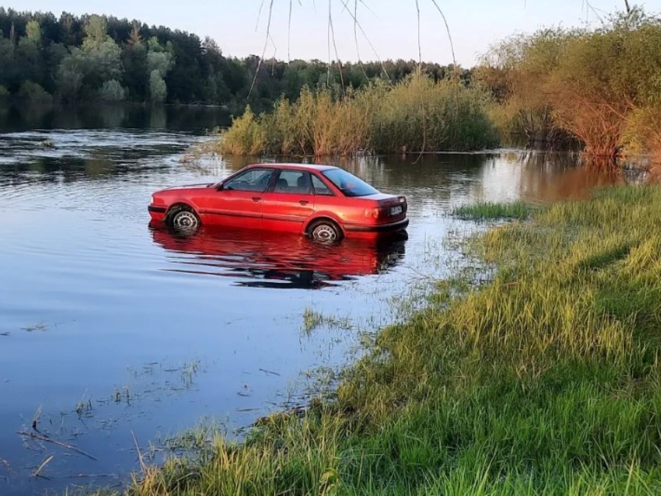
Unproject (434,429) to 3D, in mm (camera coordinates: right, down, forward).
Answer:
(700, 1215, 5087)

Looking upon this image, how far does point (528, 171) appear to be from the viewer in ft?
109

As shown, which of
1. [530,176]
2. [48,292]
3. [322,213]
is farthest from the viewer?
[530,176]

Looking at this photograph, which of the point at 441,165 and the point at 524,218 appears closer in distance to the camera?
the point at 524,218

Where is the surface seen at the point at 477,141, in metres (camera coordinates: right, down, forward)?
(8.59, -6.21, 44.34)

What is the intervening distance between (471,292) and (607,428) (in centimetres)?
495

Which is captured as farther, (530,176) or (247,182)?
(530,176)

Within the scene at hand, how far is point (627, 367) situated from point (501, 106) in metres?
50.2

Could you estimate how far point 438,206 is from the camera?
818 inches

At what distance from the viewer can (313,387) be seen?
670 cm

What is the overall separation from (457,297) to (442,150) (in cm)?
3401

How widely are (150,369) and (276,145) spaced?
29.7 metres

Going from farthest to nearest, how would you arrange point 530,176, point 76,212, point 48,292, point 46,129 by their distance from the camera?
point 46,129
point 530,176
point 76,212
point 48,292

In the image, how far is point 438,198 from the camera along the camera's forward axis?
74.2ft

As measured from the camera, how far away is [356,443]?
5062mm

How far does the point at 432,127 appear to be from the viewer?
36792mm

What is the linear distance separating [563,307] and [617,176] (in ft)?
82.8

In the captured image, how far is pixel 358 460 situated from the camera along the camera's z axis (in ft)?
15.1

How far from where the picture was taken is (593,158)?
132ft

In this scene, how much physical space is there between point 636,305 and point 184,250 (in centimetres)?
789

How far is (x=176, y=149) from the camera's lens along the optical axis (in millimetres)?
39378

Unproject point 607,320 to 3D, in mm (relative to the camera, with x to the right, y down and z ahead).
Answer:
(2800, 732, 7676)

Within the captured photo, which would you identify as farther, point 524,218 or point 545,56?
point 545,56
